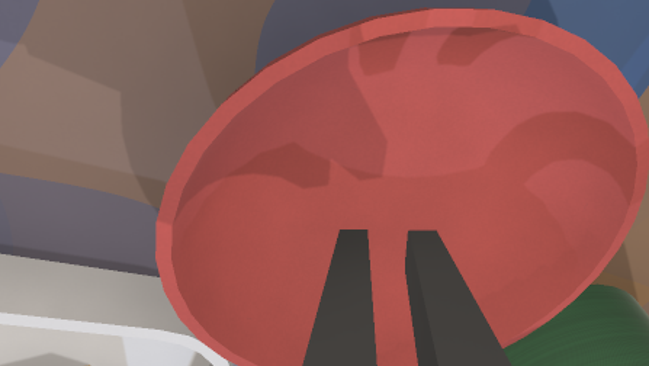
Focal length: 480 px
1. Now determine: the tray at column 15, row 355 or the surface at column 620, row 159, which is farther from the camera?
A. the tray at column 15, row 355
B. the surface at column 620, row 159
A
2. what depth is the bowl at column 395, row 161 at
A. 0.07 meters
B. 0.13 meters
B
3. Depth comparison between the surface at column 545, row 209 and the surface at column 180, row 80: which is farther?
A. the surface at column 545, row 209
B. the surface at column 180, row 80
A
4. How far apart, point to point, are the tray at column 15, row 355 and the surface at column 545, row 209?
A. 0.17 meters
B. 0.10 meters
A
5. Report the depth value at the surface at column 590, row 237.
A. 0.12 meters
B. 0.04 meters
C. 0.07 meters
A
